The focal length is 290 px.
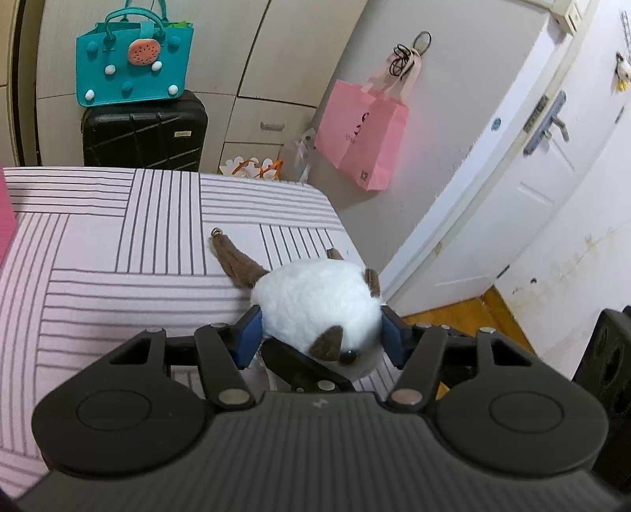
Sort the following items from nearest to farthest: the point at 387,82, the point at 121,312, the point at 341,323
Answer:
the point at 341,323 < the point at 121,312 < the point at 387,82

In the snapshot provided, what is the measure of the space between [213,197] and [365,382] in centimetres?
21.8

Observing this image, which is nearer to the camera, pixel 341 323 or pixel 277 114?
pixel 341 323

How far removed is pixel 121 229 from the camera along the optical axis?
0.203m

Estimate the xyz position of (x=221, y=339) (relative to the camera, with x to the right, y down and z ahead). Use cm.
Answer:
(-3.3, 3.2, 9.2)

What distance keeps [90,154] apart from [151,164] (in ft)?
0.593

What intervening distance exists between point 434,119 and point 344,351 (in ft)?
2.355

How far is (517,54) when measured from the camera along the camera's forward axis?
0.449m

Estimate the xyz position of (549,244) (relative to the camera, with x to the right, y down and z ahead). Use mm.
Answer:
(1178, 7, 1158)

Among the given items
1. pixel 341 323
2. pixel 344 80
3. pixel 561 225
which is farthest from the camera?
pixel 561 225

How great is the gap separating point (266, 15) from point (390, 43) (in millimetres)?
407

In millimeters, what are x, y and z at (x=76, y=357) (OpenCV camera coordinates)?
(-147, 70, 124)

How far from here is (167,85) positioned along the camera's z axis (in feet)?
1.962

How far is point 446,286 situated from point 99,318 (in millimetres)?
1179

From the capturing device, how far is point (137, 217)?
219mm

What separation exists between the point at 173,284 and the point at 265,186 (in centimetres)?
16.8

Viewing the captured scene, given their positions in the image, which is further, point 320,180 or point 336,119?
point 320,180

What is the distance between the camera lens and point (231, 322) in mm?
193

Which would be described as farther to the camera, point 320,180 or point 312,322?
point 320,180

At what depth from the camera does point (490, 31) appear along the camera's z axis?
0.490 meters

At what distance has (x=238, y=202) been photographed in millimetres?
286

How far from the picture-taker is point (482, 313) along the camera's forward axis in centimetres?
142.0

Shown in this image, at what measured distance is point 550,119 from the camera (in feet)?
1.772
